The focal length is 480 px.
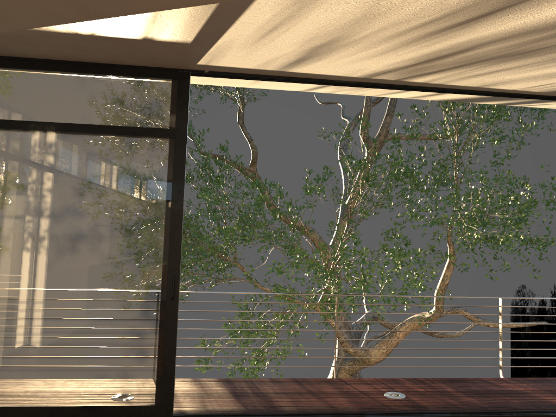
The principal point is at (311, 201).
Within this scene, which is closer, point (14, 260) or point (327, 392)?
point (14, 260)

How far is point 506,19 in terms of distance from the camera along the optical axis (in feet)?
6.66

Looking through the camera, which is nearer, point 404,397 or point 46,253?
point 46,253

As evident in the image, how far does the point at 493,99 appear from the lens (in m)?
4.24

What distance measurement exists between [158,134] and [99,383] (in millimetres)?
1763

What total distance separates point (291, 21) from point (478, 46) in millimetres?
987

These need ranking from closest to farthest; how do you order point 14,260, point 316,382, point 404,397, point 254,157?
point 14,260 → point 404,397 → point 316,382 → point 254,157

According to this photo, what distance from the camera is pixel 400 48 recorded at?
2600mm

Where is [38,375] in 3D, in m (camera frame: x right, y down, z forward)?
(-1.85, 1.18, 3.24)

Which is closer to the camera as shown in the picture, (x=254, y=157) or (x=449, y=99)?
(x=449, y=99)

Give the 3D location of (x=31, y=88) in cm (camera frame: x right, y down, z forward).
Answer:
(-197, -80, 338)

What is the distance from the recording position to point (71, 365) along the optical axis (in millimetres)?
3268

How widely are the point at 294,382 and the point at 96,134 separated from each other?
104 inches

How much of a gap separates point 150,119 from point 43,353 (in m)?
1.76

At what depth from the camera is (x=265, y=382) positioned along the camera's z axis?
4.25m

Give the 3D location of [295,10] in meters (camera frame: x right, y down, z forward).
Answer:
(-0.07, -0.82, 2.05)

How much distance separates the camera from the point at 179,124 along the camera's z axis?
11.4 feet

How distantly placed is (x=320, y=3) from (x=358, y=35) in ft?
1.55

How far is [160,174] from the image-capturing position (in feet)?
11.3

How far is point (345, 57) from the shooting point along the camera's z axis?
2.87 metres

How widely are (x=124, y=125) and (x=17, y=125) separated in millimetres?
712

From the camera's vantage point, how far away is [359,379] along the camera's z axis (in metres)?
4.44

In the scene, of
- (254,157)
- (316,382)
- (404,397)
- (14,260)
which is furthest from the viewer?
(254,157)
